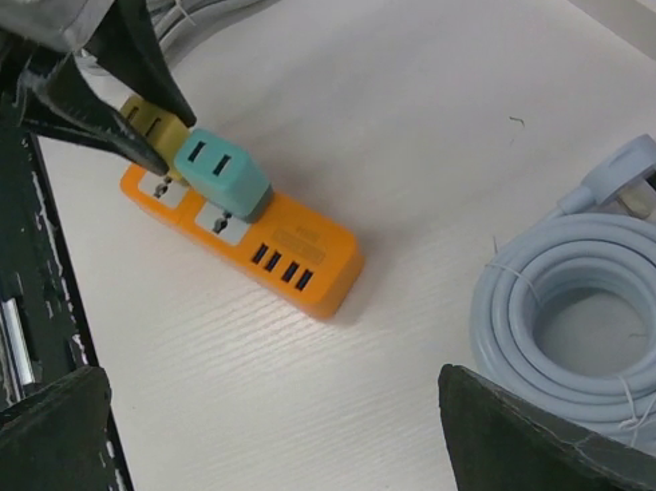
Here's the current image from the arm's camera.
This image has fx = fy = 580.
Operator: To guide a person at the camera from the orange power strip to the yellow plug located at x=158, y=125, do I say go left or right?
Robot: Left
Operator: Asked which side of the yellow plug located at x=158, y=125 the orange power strip is on, which answer would be the truth, right or left?
Robot: Right
Operator: Where, right or left, would the teal plug located at x=217, y=167 be in a left-right mirrored copy of the picture?
Robot: Right
Operator: With the gripper at the image centre, which of its sides is less likely to bump the teal plug located at x=217, y=167, right or left?
Robot: Right
